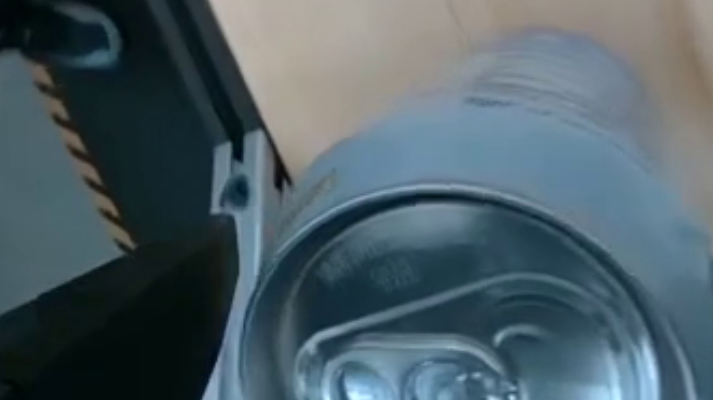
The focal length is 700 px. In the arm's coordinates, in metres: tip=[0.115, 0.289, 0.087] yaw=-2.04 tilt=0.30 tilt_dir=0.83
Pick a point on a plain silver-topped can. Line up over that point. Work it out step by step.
Plain silver-topped can: pixel (481, 351)
Going straight down, the gripper lands at: (487, 234)
Gap right in the picture ≈ 0.003 m
Gap up in the picture ≈ -0.010 m
Picture right, in the arm's axes = (cos(yaw), sin(yaw)) = (cos(-2.04), sin(-2.04)) = (-0.452, -0.892)
Picture up, in the arm's axes = (-sin(yaw), cos(yaw)) = (0.892, -0.452)
Move = gap right × picture right + gap up × picture up = 0.003 × (-0.452, -0.892) + (-0.010) × (0.892, -0.452) = (-0.010, 0.002) m
Target = tip + move = (0.115, 0.289) + (-0.010, 0.002) = (0.105, 0.291) m
Length of the move = √((-0.010)² + 0.002²) = 0.010 m
Lined up before moving (within 0.02 m)? 0.010 < 0.02, so yes
